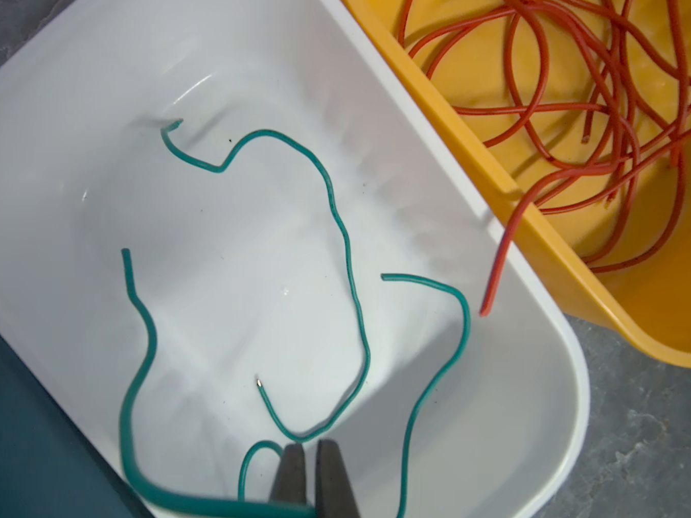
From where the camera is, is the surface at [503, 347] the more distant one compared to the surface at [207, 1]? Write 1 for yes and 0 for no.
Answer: 1
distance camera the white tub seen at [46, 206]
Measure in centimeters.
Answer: 14.0 cm
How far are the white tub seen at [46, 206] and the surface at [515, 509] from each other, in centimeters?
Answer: 23.1 cm
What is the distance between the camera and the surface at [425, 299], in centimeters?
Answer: 19.9 cm
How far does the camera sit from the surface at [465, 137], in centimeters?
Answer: 13.4 cm
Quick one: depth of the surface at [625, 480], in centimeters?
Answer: 22.9 cm
